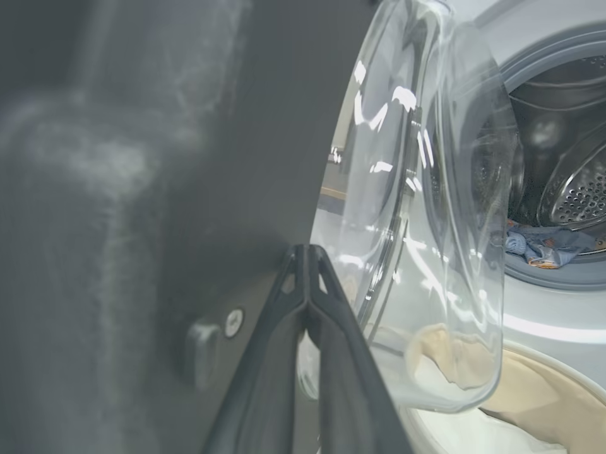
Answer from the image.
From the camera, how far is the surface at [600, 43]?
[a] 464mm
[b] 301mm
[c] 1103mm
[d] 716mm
b
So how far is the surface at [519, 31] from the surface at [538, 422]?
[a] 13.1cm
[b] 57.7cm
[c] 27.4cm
b
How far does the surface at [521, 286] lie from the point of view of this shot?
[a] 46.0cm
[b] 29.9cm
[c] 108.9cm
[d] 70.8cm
a
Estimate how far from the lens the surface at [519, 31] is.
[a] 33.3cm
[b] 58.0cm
a
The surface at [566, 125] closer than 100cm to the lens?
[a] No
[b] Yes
b
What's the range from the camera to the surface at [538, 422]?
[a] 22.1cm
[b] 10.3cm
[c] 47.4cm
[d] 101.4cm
c
